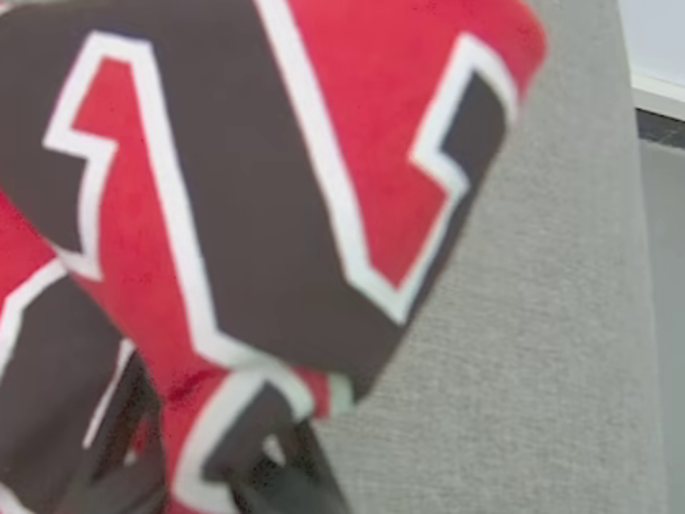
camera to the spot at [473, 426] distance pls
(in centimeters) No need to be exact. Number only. 24
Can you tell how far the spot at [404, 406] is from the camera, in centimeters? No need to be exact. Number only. 23
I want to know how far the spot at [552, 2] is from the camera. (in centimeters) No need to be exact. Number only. 33
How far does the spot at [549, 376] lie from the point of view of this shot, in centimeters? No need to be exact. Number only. 26
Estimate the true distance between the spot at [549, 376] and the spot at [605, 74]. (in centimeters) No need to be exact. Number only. 13
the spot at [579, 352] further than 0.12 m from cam Yes.
